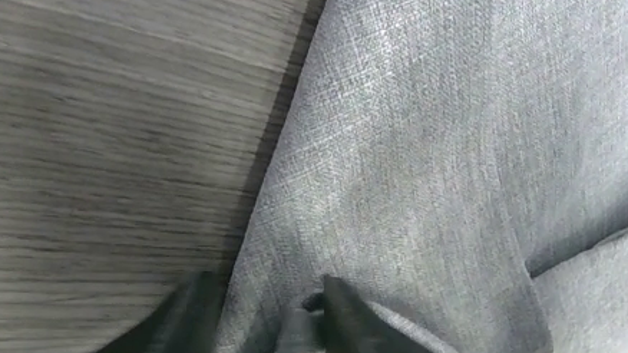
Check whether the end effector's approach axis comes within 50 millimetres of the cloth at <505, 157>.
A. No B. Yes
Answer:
A.
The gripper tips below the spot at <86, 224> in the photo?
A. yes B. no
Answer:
A.
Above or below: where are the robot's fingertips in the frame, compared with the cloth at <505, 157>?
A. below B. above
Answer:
A.
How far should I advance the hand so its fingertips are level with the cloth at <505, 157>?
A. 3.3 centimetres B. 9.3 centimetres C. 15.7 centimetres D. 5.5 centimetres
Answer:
D.
